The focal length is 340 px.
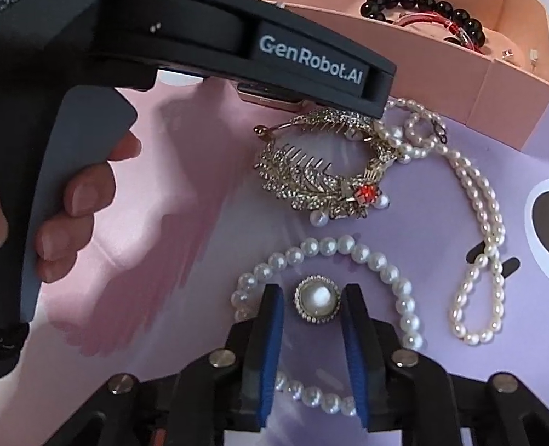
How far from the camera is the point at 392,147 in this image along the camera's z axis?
0.15 meters

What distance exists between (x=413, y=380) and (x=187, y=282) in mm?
106

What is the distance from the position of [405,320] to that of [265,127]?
11.7 centimetres

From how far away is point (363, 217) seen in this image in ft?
0.44

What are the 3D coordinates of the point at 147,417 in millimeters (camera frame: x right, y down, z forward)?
(-29, 43, 62)

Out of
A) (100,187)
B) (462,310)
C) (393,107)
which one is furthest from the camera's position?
(393,107)

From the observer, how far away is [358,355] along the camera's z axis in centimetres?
8.0

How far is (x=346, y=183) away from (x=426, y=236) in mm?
43

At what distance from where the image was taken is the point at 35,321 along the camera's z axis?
14.7 centimetres

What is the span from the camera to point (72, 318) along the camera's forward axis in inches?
5.72

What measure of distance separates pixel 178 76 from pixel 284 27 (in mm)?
169

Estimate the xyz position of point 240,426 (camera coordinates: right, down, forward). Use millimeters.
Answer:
(-9, 45, 64)

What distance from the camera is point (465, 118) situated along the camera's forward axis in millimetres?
154

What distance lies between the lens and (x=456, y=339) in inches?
4.50

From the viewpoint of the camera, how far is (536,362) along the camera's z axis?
10.1 centimetres

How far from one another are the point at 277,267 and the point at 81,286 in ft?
0.34

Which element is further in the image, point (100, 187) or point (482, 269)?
point (482, 269)

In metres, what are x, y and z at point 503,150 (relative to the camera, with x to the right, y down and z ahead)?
(0.124, -0.039, 0.148)

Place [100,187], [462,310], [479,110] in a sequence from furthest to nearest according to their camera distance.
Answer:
[479,110]
[462,310]
[100,187]

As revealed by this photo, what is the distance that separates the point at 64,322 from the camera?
0.14 meters

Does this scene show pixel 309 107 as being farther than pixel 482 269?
Yes

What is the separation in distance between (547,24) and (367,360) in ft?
0.72
